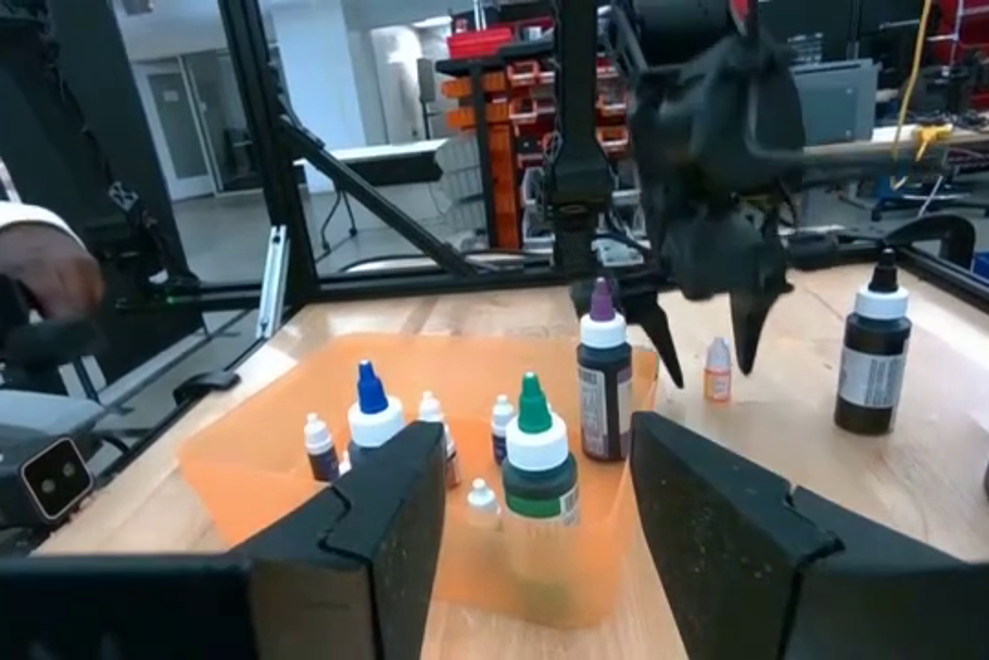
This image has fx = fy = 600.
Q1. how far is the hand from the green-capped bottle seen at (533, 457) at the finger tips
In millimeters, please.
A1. 155

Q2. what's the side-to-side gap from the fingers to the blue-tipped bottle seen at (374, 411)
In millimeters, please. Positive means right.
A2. -64

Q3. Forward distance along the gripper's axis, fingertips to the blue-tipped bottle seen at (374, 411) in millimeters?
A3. 170

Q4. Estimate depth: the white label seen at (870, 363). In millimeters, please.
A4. 373

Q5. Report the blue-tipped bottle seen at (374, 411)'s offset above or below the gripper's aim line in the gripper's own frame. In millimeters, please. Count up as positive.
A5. -87

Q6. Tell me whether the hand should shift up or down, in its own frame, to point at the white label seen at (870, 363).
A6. down

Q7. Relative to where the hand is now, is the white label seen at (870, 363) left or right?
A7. right

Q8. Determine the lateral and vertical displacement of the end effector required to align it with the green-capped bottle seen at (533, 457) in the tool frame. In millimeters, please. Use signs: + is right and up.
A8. 12, -86

